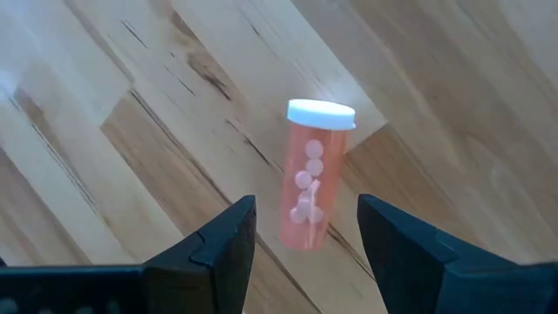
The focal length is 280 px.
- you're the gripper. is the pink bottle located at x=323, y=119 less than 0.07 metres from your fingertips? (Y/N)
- Y.
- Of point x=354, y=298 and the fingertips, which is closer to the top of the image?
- The fingertips.
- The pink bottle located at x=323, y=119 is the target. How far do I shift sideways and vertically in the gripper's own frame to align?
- 0.004 metres to the right, then 0.032 metres up.
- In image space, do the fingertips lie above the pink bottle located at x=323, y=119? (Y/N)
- N.
